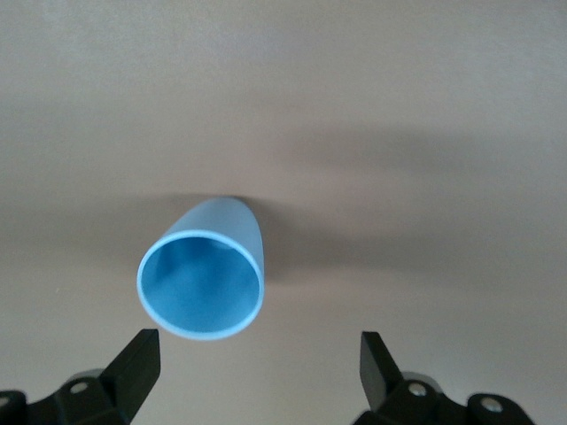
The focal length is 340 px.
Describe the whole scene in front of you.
A single light blue cup sits on a plain greyish-beige surface, with its open end facing toward the camera and soft shadows around it. Your two black gripper fingers, with metal screws visible, come in from the bottom left and bottom right. The rest of the surface is empty.

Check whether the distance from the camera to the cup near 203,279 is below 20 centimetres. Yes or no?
No.

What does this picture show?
A light blue cup is on a plain, pale surface, with two black gripper fingers reaching in from the bottom of the view.

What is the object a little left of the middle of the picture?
It is a cup.

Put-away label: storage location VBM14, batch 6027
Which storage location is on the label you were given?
The storage location is VBM14.

